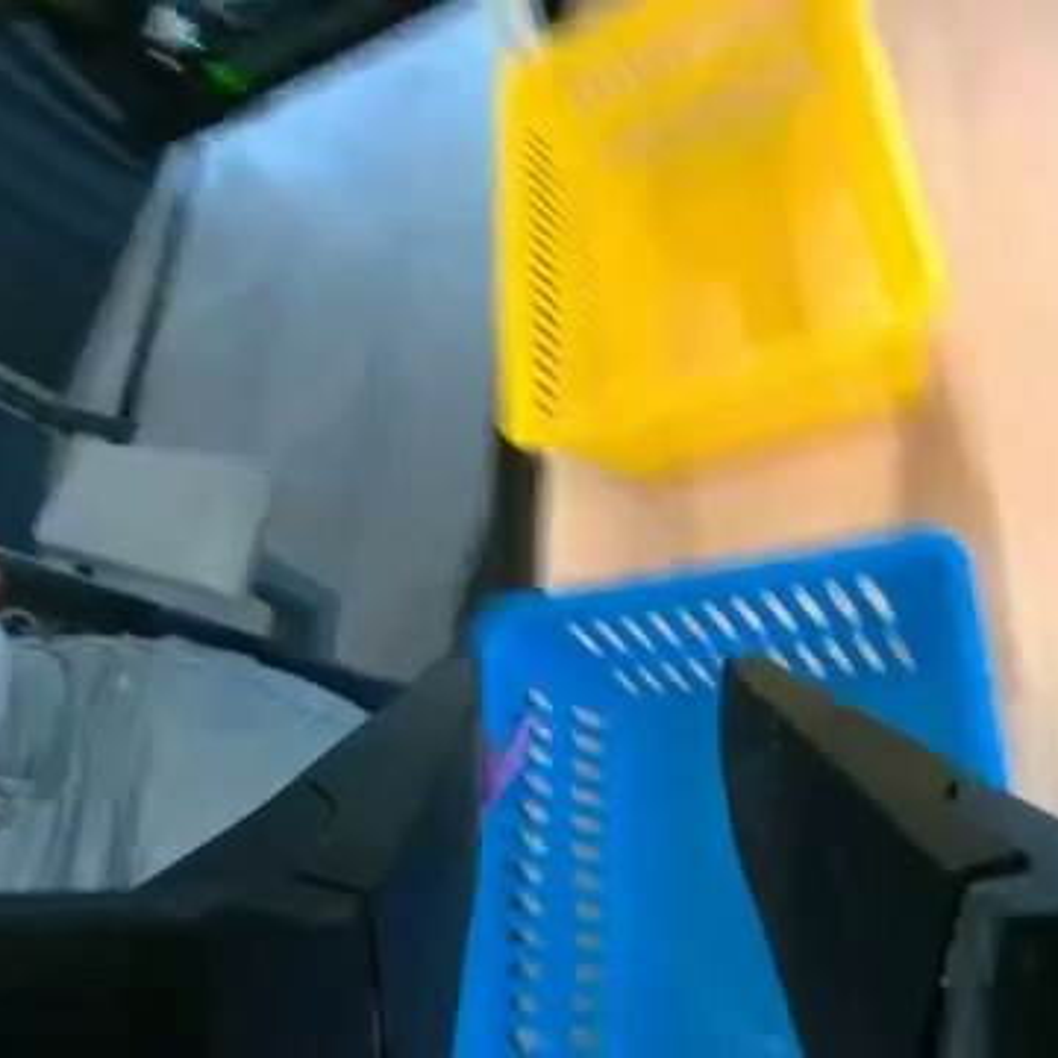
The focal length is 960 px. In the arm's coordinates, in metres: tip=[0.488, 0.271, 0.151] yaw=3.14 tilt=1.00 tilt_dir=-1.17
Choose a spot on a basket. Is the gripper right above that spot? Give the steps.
Basket: at (671, 794)
Where the gripper would land: (907, 886)
Offset right in the picture ≈ -0.055 m
Offset up in the picture ≈ 0.027 m
Picture right, in the arm's axes = (cos(yaw), sin(yaw)) = (cos(3.14), sin(3.14)) = (-1.000, 0.002)
Picture up, in the arm's axes = (-sin(yaw), cos(yaw)) = (-0.002, -1.000)
Move = offset right × picture right + offset up × picture up = -0.055 × (-1.000, 0.002) + 0.027 × (-0.002, -1.000) = (0.055, -0.027) m
New position = tip + move = (0.488, 0.271) + (0.055, -0.027) = (0.543, 0.244) m
Length of the move = √(0.055² + (-0.027)²) = 0.061 m
Lined up (within 0.02 m)? 0.061 ≥ 0.02, so no
